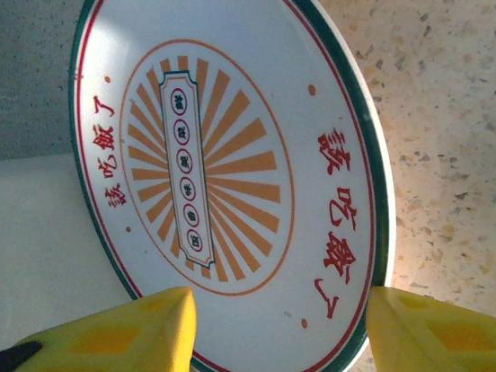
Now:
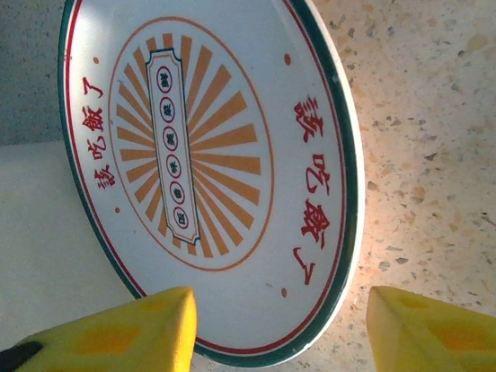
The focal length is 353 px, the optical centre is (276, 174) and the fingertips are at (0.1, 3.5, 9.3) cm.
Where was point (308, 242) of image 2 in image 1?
[331, 275]
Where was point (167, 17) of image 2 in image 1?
[183, 39]
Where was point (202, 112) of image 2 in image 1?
[219, 137]
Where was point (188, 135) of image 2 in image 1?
[203, 158]
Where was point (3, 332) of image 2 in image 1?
[8, 340]
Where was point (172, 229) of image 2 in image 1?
[185, 251]
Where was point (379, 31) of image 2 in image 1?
[409, 65]
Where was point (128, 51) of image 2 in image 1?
[141, 72]
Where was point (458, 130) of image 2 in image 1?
[492, 171]
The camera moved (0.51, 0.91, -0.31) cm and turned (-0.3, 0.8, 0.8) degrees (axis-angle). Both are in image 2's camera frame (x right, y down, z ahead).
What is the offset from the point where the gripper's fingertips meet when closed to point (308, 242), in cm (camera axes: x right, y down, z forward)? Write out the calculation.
Same point in image 1: (331, 275)
Lens distortion: small
Corrected for the turn = (331, 275) rotated by (0.3, -0.8, -0.8) degrees = (327, 272)
Parallax in y = 272 - 242 = 30 px
Pixels from centre = 272 - 174 = 98 px
Depth = (focal length * move down - pixels from centre * move ahead) / parallax = (353 * 0.91 - 98 * (-0.31)) / 30 = (321.23 - (-30.38)) / 30 = 351.61 / 30 = 11.7 cm
Right of the camera = (x - centre x) * depth / focal length = (308 - 276) * 11.7 / 353 = 1.1 cm
Down from the camera = (y - centre y) * depth / focal length = (242 - 174) * 11.7 / 353 = 2.3 cm
Offset = (right, down, depth) - fingertips = (1.1, 2.3, 11.7) - (0.1, 3.5, 9.3) = (1.0, -1.2, 2.4) cm
If I closed now, would that point be between the fingertips? no
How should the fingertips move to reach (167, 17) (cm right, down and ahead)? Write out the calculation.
Same point in image 1: (183, 39)
Lens distortion: small
Corrected for the turn = (183, 39) rotated by (0.3, -0.8, -0.8) degrees = (176, 38)
Parallax in y = 38 - 17 = 21 px
Pixels from centre = 38 - 174 = -136 px
Depth = (focal length * move down - pixels from centre * move ahead) / parallax = (353 * 0.91 - (-136) * (-0.31)) / 21 = (321.23 - 42.16) / 21 = 279.07 / 21 = 13.3 cm
Right of the camera = (x - centre x) * depth / focal length = (167 - 276) * 13.3 / 353 = -4.1 cm
Down from the camera = (y - centre y) * depth / focal length = (17 - 174) * 13.3 / 353 = -5.9 cm
Offset = (right, down, depth) - fingertips = (-4.1, -5.9, 13.3) - (0.1, 3.5, 9.3) = (-4.2, -9.4, 4.0) cm
If I closed now, would that point be between the fingertips? no
